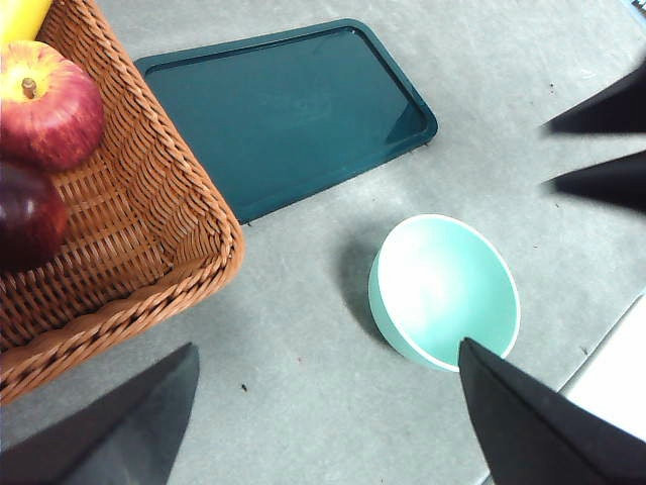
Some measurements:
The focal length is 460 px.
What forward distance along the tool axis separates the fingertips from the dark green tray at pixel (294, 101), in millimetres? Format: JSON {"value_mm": 339}
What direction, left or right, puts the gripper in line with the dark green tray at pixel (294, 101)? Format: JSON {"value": "left"}
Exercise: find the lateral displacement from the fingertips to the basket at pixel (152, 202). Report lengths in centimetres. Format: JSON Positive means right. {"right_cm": -12.1}
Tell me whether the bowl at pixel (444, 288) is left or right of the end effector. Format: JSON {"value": "right"}
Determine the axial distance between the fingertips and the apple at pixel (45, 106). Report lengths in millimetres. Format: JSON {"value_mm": 163}
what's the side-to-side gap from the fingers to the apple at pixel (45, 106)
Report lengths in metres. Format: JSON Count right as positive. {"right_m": -0.160}
